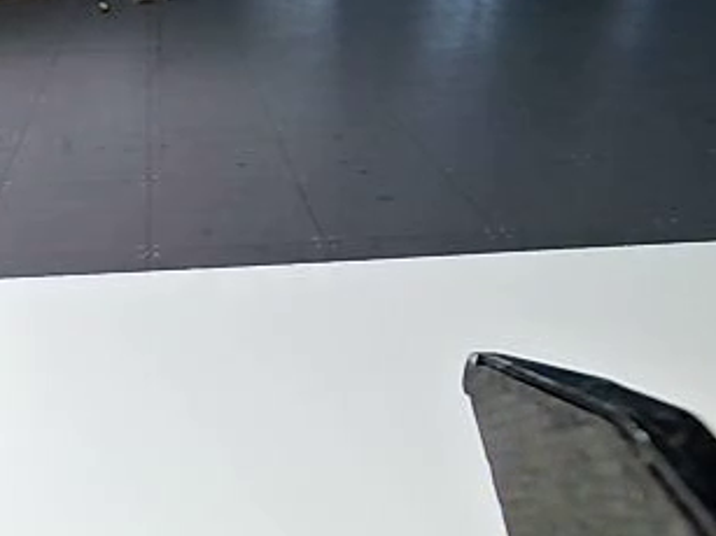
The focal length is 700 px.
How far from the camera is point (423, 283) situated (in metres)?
0.403

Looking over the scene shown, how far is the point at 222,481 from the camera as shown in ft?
0.865

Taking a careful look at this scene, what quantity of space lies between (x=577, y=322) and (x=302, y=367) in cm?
14.6

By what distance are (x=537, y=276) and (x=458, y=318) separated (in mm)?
68

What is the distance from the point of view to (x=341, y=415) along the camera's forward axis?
303 millimetres

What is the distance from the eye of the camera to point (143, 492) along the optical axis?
25.3cm

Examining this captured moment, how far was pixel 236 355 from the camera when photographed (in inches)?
13.11

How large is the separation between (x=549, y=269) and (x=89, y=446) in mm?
274

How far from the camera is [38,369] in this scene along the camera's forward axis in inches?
12.16

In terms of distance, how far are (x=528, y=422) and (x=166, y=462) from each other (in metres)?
0.213

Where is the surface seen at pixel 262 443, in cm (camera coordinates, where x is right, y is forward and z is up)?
(-3.9, 28.3, -7.2)

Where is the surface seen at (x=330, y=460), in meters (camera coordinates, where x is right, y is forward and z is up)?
(-0.011, 0.280, -0.077)

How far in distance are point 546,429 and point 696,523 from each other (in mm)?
22

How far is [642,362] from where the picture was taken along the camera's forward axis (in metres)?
0.358

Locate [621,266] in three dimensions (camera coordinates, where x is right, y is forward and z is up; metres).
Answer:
(0.144, 0.436, -0.001)

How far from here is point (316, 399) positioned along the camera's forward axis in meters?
0.310

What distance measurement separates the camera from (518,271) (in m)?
0.421
